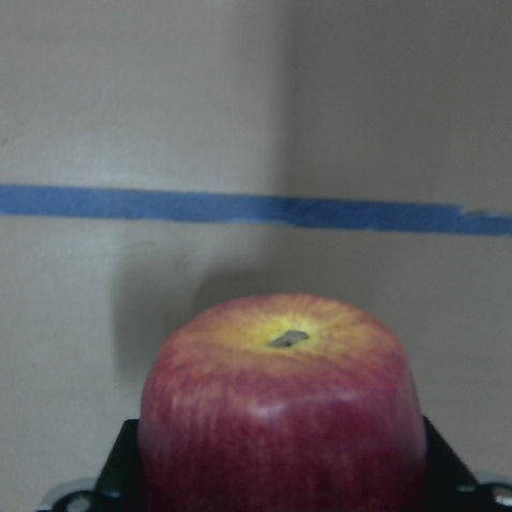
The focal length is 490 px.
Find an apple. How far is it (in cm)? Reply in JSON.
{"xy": [280, 402], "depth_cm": 11.9}
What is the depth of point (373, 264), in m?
0.167
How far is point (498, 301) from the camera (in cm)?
17.2
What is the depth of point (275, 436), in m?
0.115
